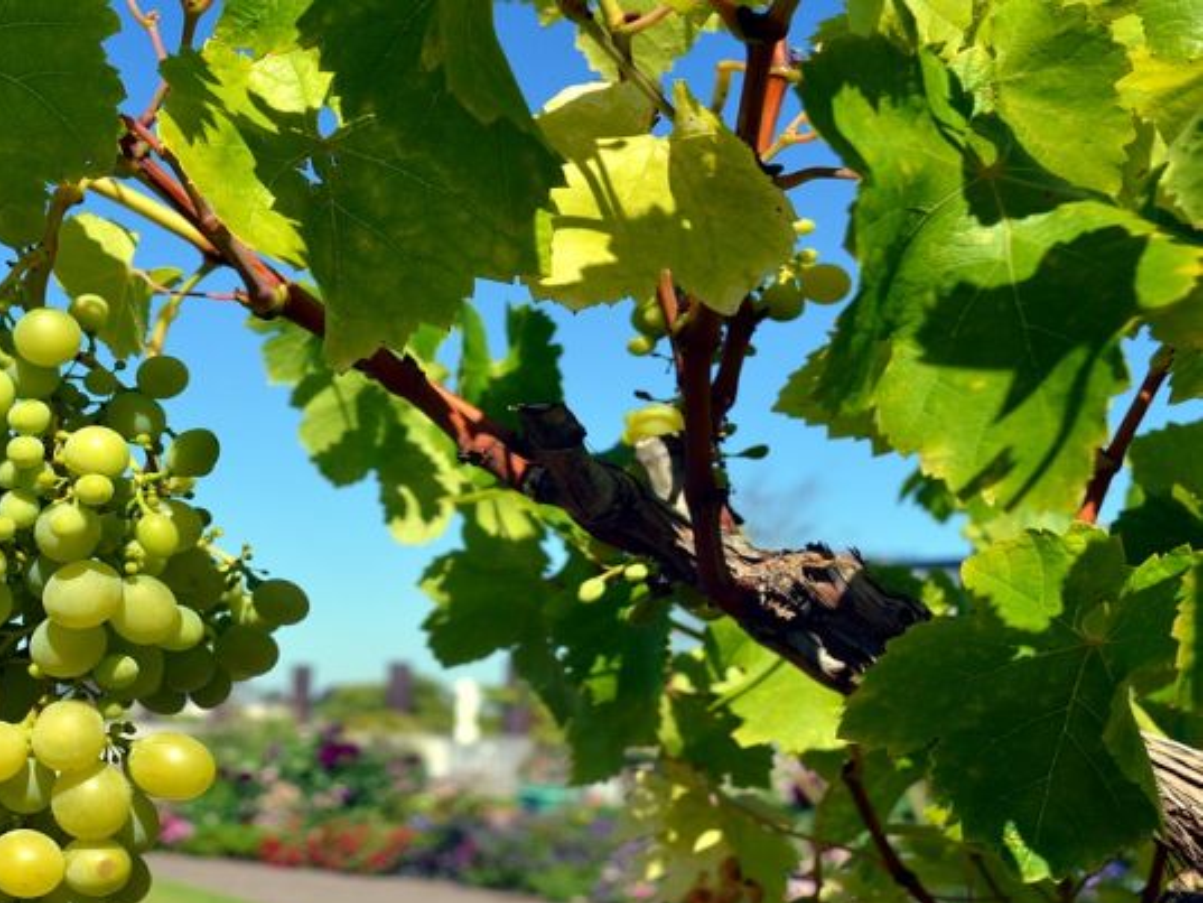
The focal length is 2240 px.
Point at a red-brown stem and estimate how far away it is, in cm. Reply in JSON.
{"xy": [933, 901], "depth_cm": 69.2}
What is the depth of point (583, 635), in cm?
71.5
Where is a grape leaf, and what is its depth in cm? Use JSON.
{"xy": [1031, 695], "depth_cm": 52.2}
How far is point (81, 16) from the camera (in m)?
0.47
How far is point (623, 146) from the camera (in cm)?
50.4
